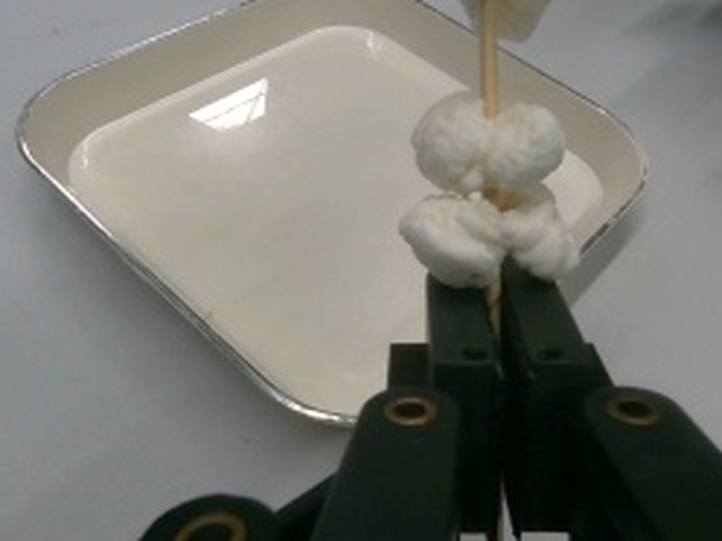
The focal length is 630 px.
1. How far from the camera would you say pixel (179, 484) is?
Maybe 144 mm.
2. what is distance of the loaded skewer at pixel (490, 143) to the camera
97 mm from the camera.
3. Estimate how far from the lens pixel (10, 277) is.
It's roughly 175 mm from the lens.
4. Depth-wise, pixel (519, 21) or pixel (114, 21): which comes first?
Pixel (519, 21), I think.
5. Could you check if pixel (531, 306) is closer to the camera than 61 mm?
No.
6. Measure the loaded skewer at pixel (490, 143) to pixel (10, 277), straight line.
~139 mm
